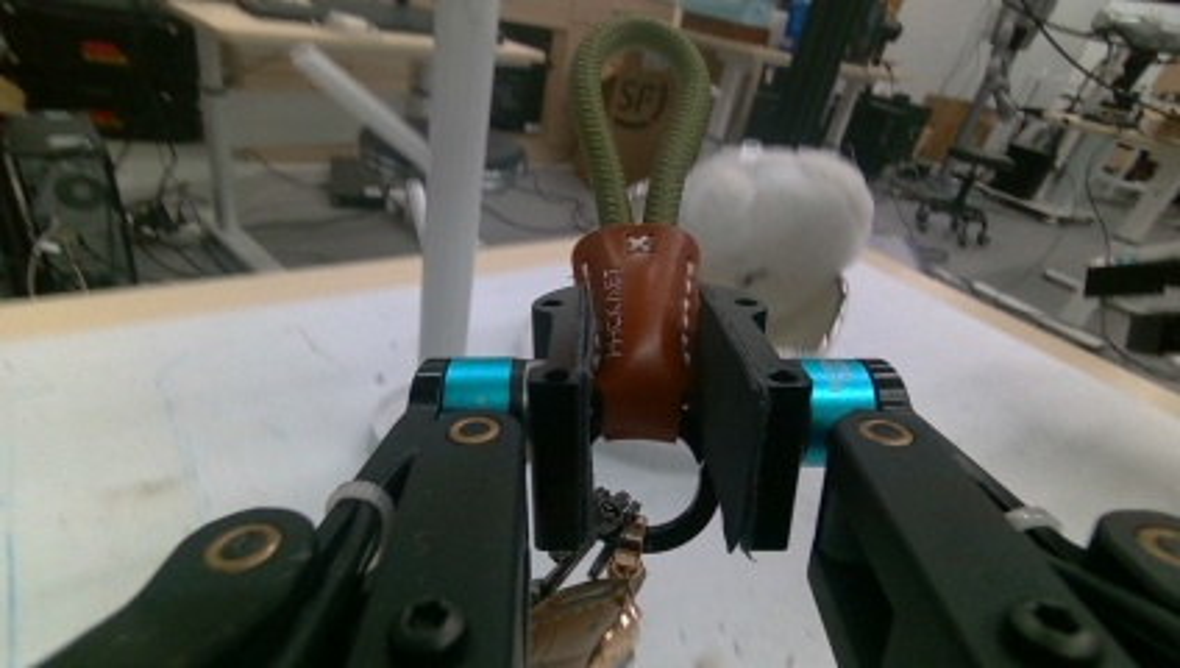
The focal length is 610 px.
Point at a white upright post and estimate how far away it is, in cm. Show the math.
Position in the image: (460, 179)
Opposite edges: (427, 178), (483, 182)
Apparent size = sqrt((483 - 427)^2 + (182 - 178)^2) = 56 px
Real size ≈ 2.0 cm
Distance from the camera = focal length * real size / apparent size = 610 * 2.0 / 56 = 21.8 cm
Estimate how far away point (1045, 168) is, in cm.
361.7
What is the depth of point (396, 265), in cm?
43.7
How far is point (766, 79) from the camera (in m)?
2.44
